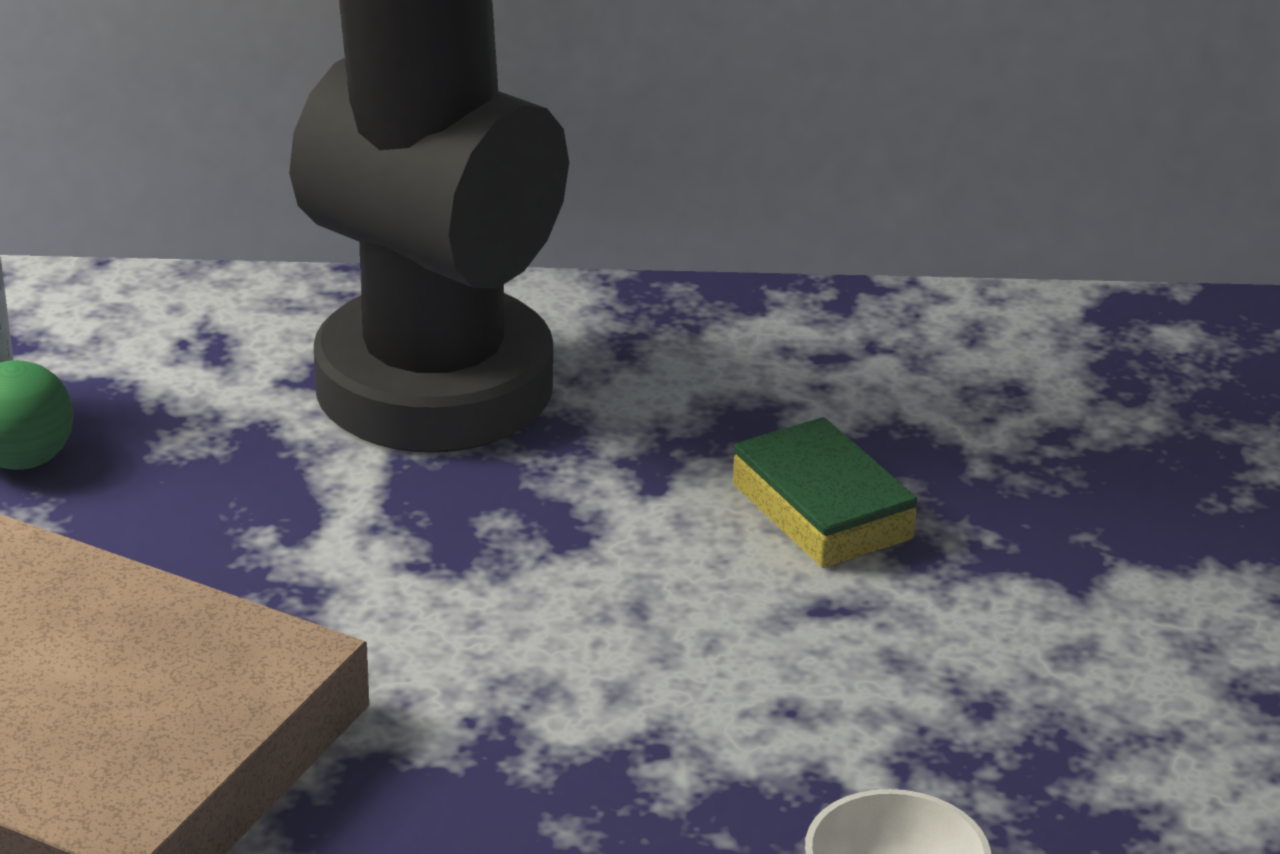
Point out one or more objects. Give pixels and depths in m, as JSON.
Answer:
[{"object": "sponge", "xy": [824, 492], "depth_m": 1.388}]

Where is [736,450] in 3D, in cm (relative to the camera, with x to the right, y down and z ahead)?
(5.0, 1.2, 142.3)

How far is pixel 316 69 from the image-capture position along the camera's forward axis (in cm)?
155.8

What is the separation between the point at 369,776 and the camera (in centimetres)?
123.6

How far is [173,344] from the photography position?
5.066ft

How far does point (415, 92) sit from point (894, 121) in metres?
0.331

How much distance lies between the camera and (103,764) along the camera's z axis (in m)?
1.179

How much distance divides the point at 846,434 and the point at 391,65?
322 millimetres

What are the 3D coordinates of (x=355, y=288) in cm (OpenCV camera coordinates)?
(-16.6, -8.1, 160.1)

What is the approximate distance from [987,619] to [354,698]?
0.314 metres

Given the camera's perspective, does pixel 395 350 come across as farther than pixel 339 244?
No

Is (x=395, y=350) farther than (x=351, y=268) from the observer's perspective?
No

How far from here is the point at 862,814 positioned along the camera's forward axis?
3.935 feet

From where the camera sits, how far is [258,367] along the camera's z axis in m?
1.526

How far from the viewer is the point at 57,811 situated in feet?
3.783

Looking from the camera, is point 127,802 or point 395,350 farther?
point 395,350

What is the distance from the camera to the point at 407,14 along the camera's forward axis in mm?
1338

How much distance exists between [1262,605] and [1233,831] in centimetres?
17.5
